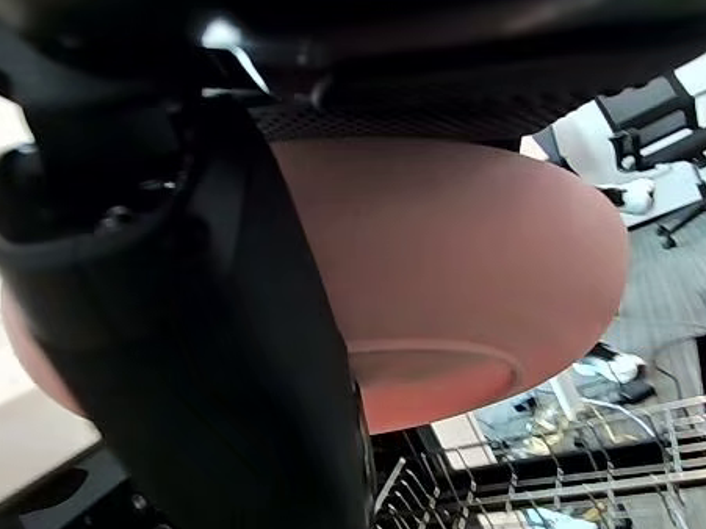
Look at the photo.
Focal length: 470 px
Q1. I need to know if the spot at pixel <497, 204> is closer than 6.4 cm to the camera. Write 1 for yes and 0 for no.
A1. 0

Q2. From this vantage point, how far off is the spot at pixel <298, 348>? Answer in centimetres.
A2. 6.2 cm

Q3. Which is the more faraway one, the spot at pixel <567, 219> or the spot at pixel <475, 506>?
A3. The spot at pixel <475, 506>

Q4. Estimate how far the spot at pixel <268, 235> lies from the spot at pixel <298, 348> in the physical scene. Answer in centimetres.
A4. 1.5 cm

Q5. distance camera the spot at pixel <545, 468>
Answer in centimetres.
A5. 47.5 cm

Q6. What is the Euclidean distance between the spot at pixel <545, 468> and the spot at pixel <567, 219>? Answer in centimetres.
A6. 46.9 cm

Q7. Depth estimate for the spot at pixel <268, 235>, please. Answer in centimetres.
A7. 5.8 cm

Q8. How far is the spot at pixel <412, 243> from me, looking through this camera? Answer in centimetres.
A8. 8.3 cm

